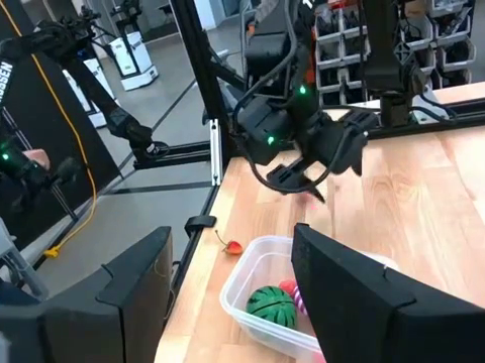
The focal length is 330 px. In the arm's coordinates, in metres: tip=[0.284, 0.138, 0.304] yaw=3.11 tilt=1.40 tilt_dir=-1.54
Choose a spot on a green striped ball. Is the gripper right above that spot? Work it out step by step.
Green striped ball: at (271, 304)
Going straight down, the gripper lands: below the picture
Offset right in the picture ≈ -0.014 m
Offset up in the picture ≈ 0.161 m
Picture right, in the arm's axes = (cos(yaw), sin(yaw)) = (cos(3.11), sin(3.11)) = (-1.000, 0.032)
Picture up, in the arm's axes = (-sin(yaw), cos(yaw)) = (-0.032, -1.000)
Move = offset right × picture right + offset up × picture up = -0.014 × (-1.000, 0.032) + 0.161 × (-0.032, -1.000) = (0.009, -0.161) m
Target = tip + move = (0.284, 0.138) + (0.009, -0.161) = (0.293, -0.023) m
Distance to move = √(0.009² + (-0.161)²) = 0.161 m
Lined up (within 0.02 m)? 0.161 ≥ 0.02, so no
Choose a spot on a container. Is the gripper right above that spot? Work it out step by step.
Container: at (264, 266)
Going straight down, the gripper lands: below the picture
Offset right in the picture ≈ -0.014 m
Offset up in the picture ≈ 0.225 m
Picture right, in the arm's axes = (cos(yaw), sin(yaw)) = (cos(3.11), sin(3.11)) = (-1.000, 0.032)
Picture up, in the arm's axes = (-sin(yaw), cos(yaw)) = (-0.032, -1.000)
Move = offset right × picture right + offset up × picture up = -0.014 × (-1.000, 0.032) + 0.225 × (-0.032, -1.000) = (0.007, -0.225) m
Target = tip + move = (0.284, 0.138) + (0.007, -0.225) = (0.291, -0.087) m
Distance to move = √(0.007² + (-0.225)²) = 0.225 m
Lined up (within 0.02 m)? 0.225 ≥ 0.02, so no
